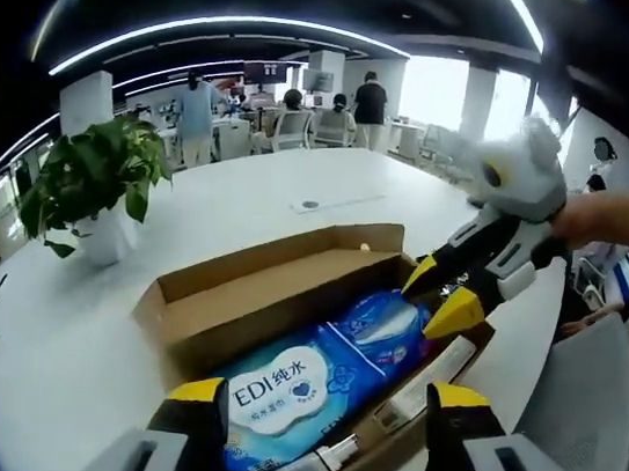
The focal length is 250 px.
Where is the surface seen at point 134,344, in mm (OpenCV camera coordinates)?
(-254, 137, 245)

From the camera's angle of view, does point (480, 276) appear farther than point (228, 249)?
No

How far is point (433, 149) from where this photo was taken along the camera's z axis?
3821mm

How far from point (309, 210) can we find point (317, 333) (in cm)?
38.0

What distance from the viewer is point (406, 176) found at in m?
0.909

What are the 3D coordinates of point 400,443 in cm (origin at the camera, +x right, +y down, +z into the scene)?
(8.4, 20.5, 16.6)

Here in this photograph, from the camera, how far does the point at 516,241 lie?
0.456 feet

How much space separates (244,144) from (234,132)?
208 mm

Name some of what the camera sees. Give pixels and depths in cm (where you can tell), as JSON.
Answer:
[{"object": "blue wipes pack", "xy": [289, 405], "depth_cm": 17.2}, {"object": "potted plant", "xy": [92, 184]}, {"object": "shoe box", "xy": [294, 299], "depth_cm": 22.6}]

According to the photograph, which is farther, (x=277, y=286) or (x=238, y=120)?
(x=238, y=120)

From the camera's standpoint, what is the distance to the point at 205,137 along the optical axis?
2.346 metres

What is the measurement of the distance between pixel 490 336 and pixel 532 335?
227 millimetres

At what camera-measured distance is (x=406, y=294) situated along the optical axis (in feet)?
0.712

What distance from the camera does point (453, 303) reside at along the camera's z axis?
0.479ft

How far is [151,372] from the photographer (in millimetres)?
217

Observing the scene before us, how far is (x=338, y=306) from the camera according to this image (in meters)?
0.266

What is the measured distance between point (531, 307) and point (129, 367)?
692 millimetres

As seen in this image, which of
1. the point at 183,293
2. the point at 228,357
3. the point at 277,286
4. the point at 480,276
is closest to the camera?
the point at 480,276
